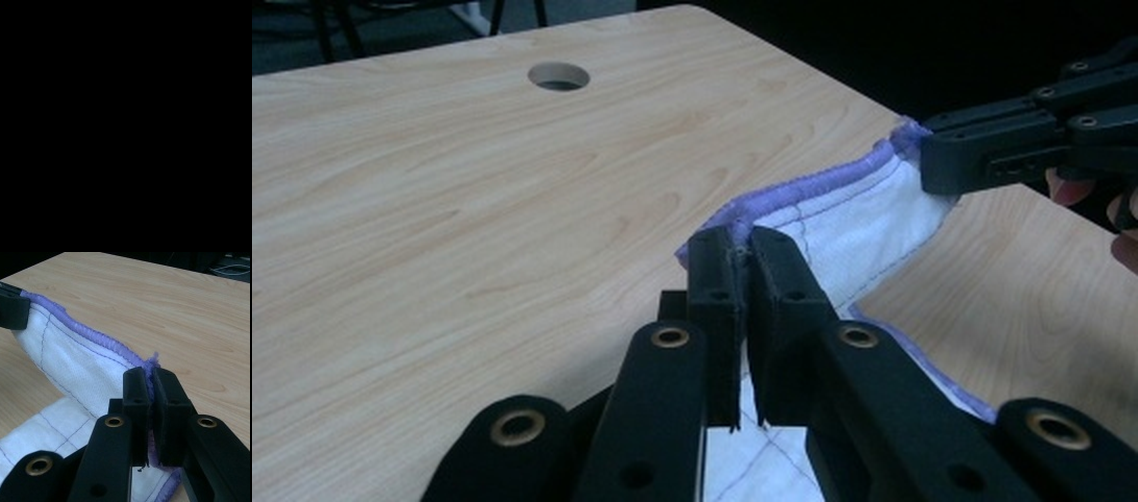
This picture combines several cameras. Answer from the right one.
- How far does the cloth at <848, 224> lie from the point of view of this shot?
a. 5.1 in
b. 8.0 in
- a
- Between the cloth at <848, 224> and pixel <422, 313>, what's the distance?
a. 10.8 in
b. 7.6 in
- b
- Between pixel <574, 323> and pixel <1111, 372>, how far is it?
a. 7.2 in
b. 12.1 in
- b
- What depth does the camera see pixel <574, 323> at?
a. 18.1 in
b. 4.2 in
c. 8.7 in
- c
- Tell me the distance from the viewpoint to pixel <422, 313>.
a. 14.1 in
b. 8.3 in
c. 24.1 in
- b
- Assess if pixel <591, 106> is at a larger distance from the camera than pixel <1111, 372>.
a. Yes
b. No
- a
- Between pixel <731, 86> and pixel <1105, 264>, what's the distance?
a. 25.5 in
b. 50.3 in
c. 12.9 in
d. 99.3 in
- c
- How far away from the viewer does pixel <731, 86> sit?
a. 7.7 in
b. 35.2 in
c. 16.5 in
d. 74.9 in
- c
